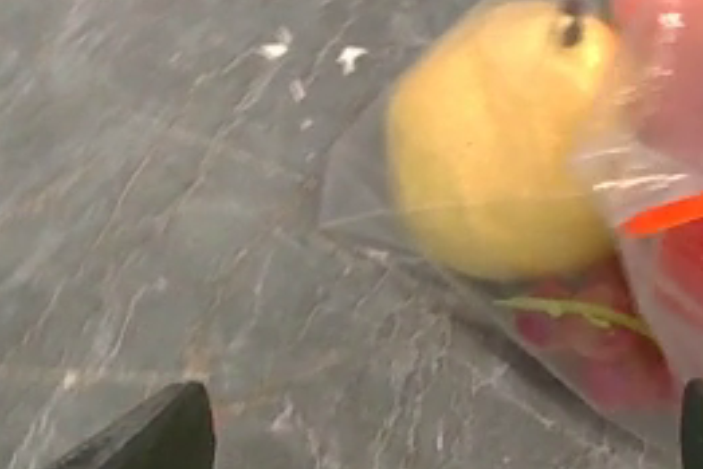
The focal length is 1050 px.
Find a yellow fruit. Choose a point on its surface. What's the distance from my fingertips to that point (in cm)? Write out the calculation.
Where the fingertips would meet: at (442, 404), depth ≈ 14.9 cm
Yellow fruit: at (487, 116), depth ≈ 25.8 cm
Forward = object depth − fingertip depth = 25.8 − 14.9 = 10.9 cm
Right of the fingertips ≈ 0.9 cm
Down from the fingertips ≈ -5.7 cm
Distance = √(forward² + right² + down²) = √(10.9² + 0.9² + (-5.7)²) = 12.3 cm
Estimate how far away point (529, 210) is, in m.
0.252
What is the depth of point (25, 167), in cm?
30.6
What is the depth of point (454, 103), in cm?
26.5
